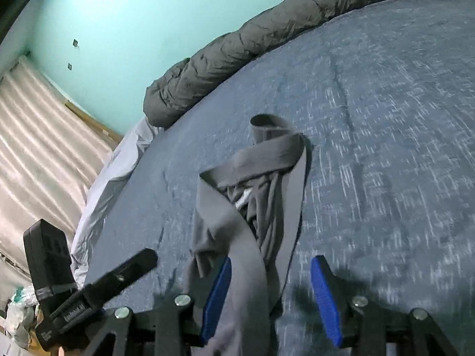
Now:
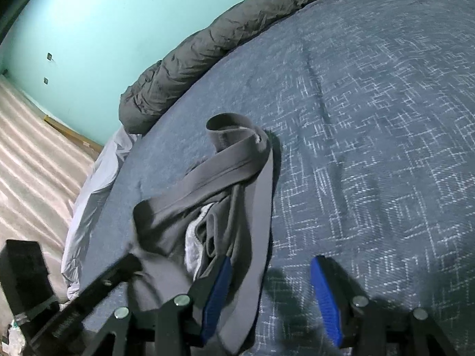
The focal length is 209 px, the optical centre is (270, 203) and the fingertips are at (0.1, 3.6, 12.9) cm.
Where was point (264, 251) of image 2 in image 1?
[294, 230]
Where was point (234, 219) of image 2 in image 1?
[272, 202]
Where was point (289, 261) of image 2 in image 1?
[315, 238]
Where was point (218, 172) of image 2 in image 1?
[262, 159]
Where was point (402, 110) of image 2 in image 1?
[413, 124]
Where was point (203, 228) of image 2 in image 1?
[245, 209]
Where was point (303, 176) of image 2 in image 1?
[330, 171]
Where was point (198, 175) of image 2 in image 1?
[244, 157]
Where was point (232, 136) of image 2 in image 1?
[274, 133]
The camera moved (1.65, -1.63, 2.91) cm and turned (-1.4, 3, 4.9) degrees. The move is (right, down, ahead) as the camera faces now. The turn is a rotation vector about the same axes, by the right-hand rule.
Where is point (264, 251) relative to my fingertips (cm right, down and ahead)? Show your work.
Same point in image 1: (294, 230)
Lens distortion: small
With the camera's turn undone = (294, 230) rotated by (1.4, -3, -4.9) degrees = (285, 223)
Disparity in y = 223 - 251 = -28 px
Pixels from centre = 223 - 203 = 20 px
Depth = (focal length · move down - pixels from centre · move ahead) / disparity = (209 · (-1.63) - 20 · 2.91) / (-28) = (-340.67 - 58.2) / (-28) = -398.87 / (-28) = 14.2 cm
Right of the camera = (x - centre x) · depth / focal length = (264 - 270) · 14.2 / 209 = -0.4 cm
Down from the camera = (y - centre y) · depth / focal length = (251 - 203) · 14.2 / 209 = 3.3 cm
Offset = (right, down, depth) - fingertips = (-0.4, 3.3, 14.2) - (0.1, 3.6, 12.9) = (-0.5, -0.3, 1.3) cm
If I closed now, would that point be between the fingertips? maybe
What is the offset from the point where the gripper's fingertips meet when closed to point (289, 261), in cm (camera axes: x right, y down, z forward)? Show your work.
Same point in image 1: (315, 238)
Lens distortion: small
With the camera's turn undone = (315, 238) rotated by (1.4, -3, -4.9) degrees = (306, 229)
Disparity in y = 229 - 261 = -32 px
Pixels from centre = 229 - 203 = 26 px
Depth = (focal length · move down - pixels from centre · move ahead) / disparity = (209 · (-1.63) - 26 · 2.91) / (-32) = (-340.67 - 75.66) / (-32) = -416.33 / (-32) = 13.0 cm
Right of the camera ≈ 1.2 cm
Down from the camera ≈ 3.8 cm
Offset = (right, down, depth) - fingertips = (1.2, 3.8, 13.0) - (0.1, 3.6, 12.9) = (1.1, 0.2, 0.1) cm
If I closed now, would that point be between the fingertips? yes
